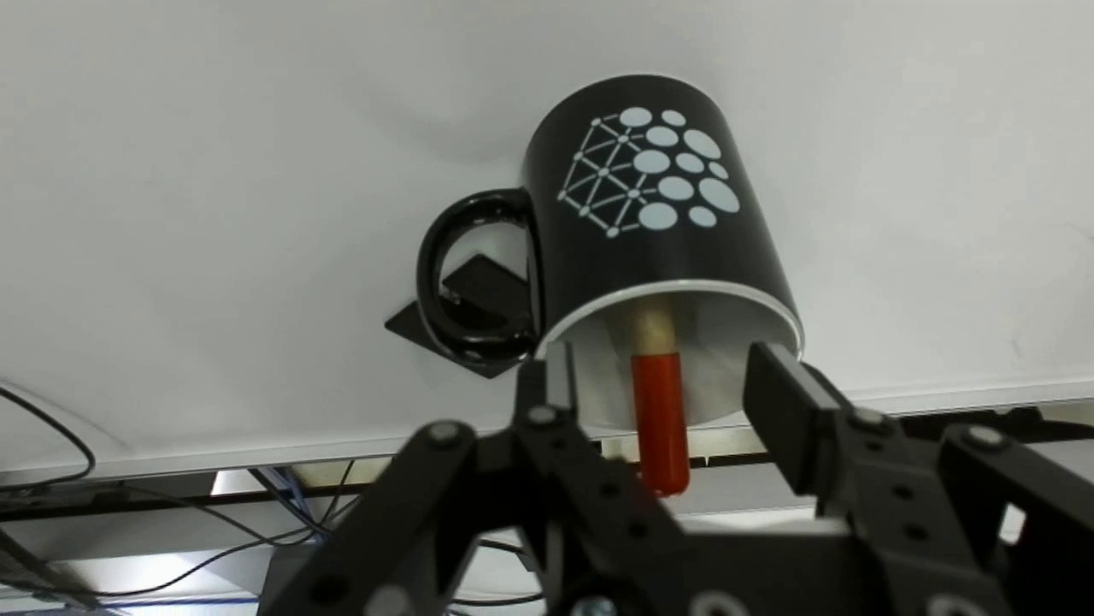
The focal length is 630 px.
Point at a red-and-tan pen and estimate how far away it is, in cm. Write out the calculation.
Position in the image: (655, 360)
Opposite edges: (634, 398), (682, 394)
Size in the image = √((682 − 634)² + (398 − 394)²) = 48 px
Physical size ≈ 1.5 cm
Distance = focal length × physical size ÷ size in the image = 630 × 1.5 ÷ 48 = 19.7 cm
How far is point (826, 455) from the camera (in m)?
0.128
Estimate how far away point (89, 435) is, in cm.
41.2
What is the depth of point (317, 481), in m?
0.548
